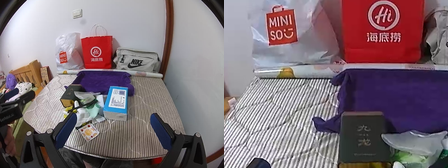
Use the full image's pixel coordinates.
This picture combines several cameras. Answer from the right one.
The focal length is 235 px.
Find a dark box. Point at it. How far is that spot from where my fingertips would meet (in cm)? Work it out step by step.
Where the fingertips would meet: pixel (370, 154), depth ≈ 13.1 cm
Dark box: pixel (360, 145), depth ≈ 35.1 cm
Ahead = object depth − fingertip depth = 35.1 − 13.1 = 22.0 cm
Right of the fingertips ≈ -1.5 cm
Down from the fingertips ≈ 4.4 cm
Total distance = √(ahead² + right² + down²) = √(22.0² + (-1.5)² + 4.4²) = 22.5 cm
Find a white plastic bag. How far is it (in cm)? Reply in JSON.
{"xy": [286, 12], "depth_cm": 54.9}
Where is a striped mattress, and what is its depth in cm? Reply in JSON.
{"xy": [297, 133], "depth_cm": 45.8}
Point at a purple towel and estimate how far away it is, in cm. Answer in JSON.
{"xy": [412, 97], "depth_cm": 55.7}
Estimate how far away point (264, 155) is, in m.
0.40
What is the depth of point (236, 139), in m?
0.43
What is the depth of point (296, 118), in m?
0.50
